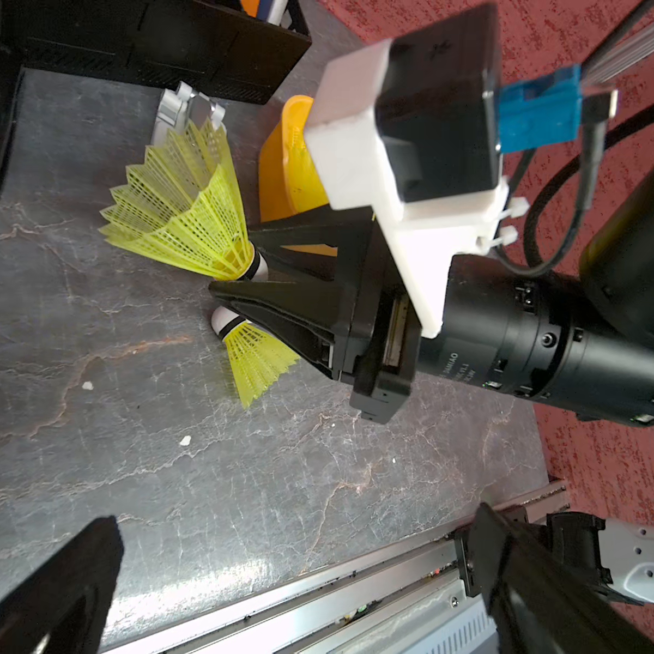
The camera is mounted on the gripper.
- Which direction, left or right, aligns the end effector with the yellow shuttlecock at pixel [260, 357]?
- Left
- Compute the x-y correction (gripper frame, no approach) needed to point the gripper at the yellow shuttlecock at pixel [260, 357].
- 3.1 centimeters left; 7.7 centimeters down
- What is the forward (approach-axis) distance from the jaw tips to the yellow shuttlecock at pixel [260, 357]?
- About 20.5 centimeters
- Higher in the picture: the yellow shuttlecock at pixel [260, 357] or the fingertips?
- The yellow shuttlecock at pixel [260, 357]
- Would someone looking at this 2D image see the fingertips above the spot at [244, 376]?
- No
